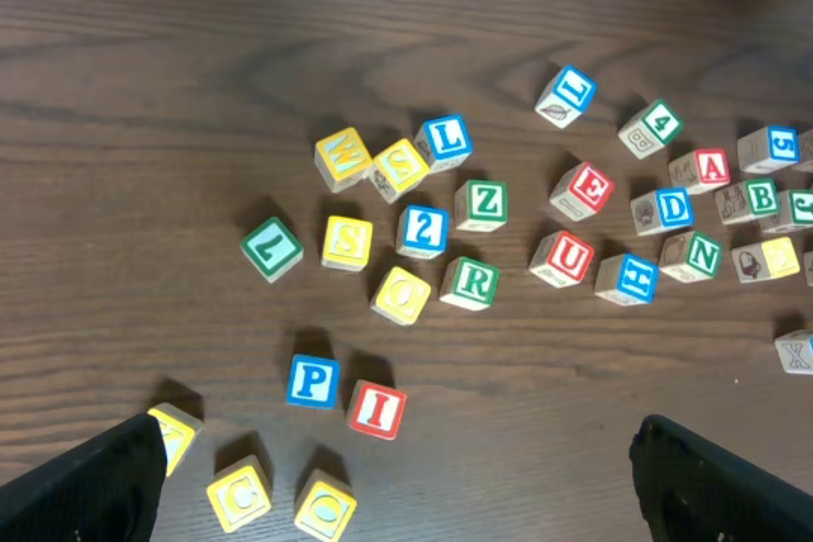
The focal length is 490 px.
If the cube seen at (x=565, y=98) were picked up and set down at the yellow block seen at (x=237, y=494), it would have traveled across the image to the left.
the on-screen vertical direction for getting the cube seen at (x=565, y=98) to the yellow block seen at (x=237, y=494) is down
